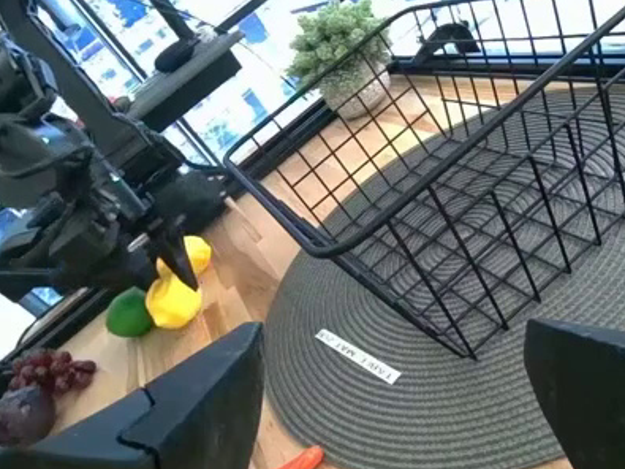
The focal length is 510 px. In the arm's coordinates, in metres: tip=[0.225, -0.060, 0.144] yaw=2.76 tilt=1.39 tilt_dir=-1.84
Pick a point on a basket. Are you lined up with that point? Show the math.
Basket: at (454, 194)
Going straight down, the gripper lands: below the image
Error right in the image: about 0.003 m
Error up in the image: about 0.313 m
Image right, in the arm's axes = (cos(yaw), sin(yaw)) = (cos(2.76), sin(2.76)) = (-0.928, 0.372)
Image up, in the arm's axes = (-sin(yaw), cos(yaw)) = (-0.372, -0.928)
Move = error right * image right + error up * image up = 0.003 * (-0.928, 0.372) + 0.313 * (-0.372, -0.928) = (-0.119, -0.289) m
Target = tip + move = (0.225, -0.060) + (-0.119, -0.289) = (0.106, -0.349) m
Length of the move = sqrt((-0.119)^2 + (-0.289)^2) = 0.313 m
Lined up (within 0.02 m)? 0.313 >= 0.02, so no
